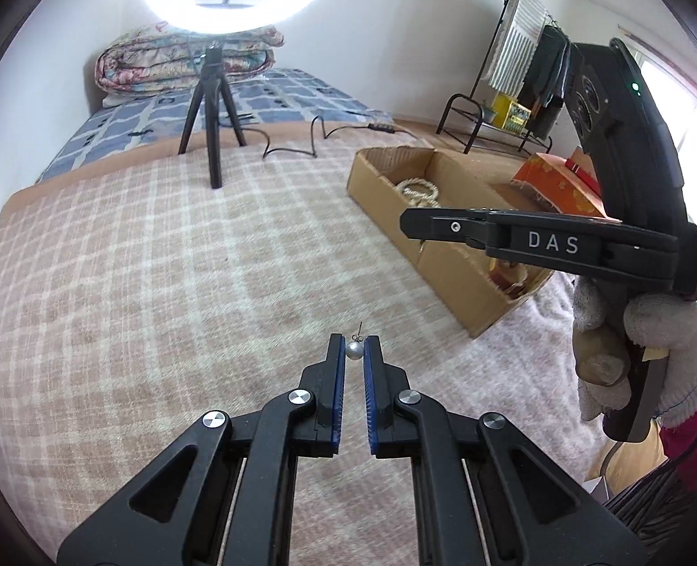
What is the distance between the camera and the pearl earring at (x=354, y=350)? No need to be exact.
Approximately 5in.

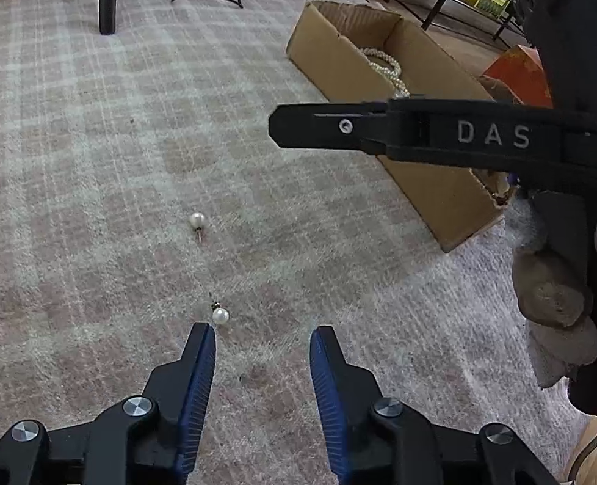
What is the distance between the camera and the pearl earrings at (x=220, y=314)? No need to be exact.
Approximately 7in.

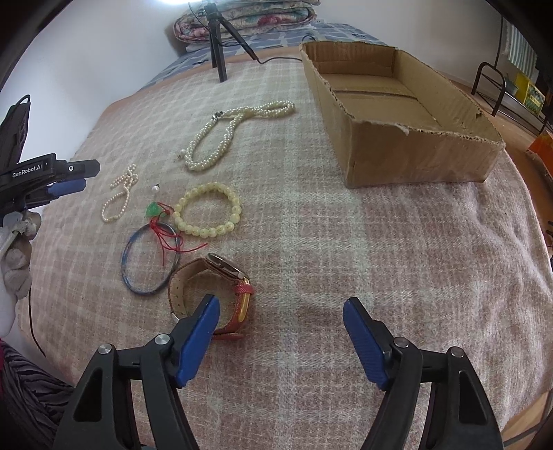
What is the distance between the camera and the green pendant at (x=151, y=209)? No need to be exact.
Approximately 7in.

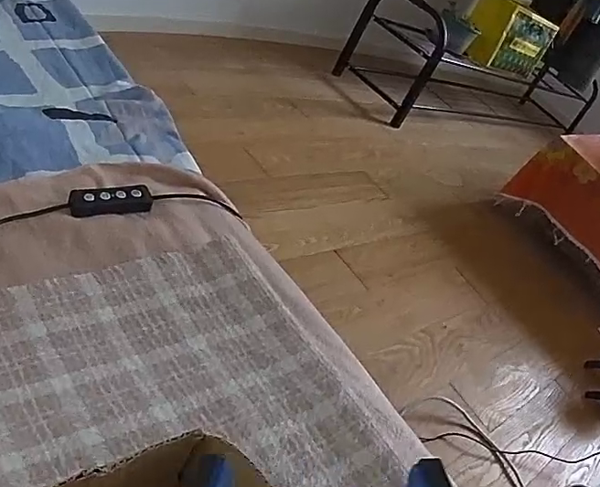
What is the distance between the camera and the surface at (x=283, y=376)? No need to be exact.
Approximately 15in.

